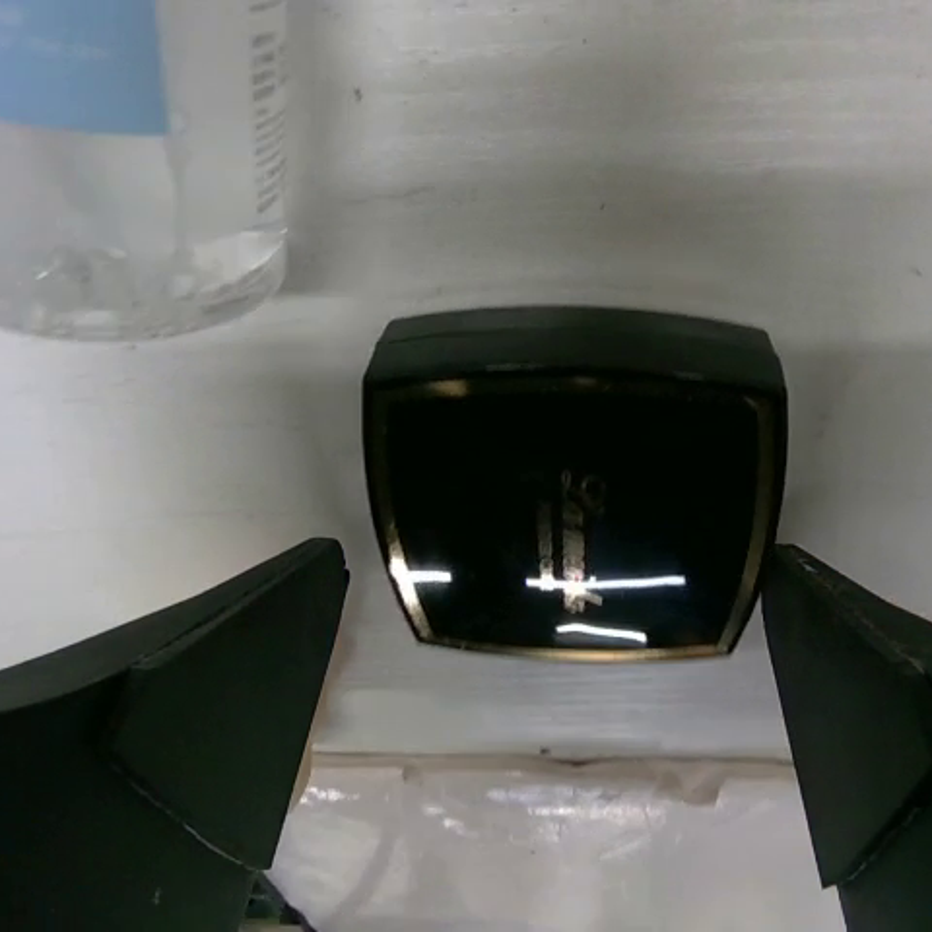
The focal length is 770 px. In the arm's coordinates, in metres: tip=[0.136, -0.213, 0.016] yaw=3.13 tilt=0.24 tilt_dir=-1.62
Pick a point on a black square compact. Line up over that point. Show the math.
Black square compact: at (575, 465)
Going straight down, the gripper lands at: (548, 559)
Error right in the picture ≈ 0.006 m
Error up in the picture ≈ 0.034 m
Picture right, in the arm's axes = (cos(yaw), sin(yaw)) = (cos(3.13), sin(3.13)) = (-1.000, 0.012)
Picture up, in the arm's axes = (-sin(yaw), cos(yaw)) = (-0.012, -1.000)
Move = error right × picture right + error up × picture up = 0.006 × (-1.000, 0.012) + 0.034 × (-0.012, -1.000) = (-0.006, -0.034) m
Goal = tip + move = (0.136, -0.213) + (-0.006, -0.034) = (0.130, -0.247) m
Length of the move = √((-0.006)² + (-0.034)²) = 0.035 m
Lined up before moving (within 0.02 m)? 0.035 ≥ 0.02, so no
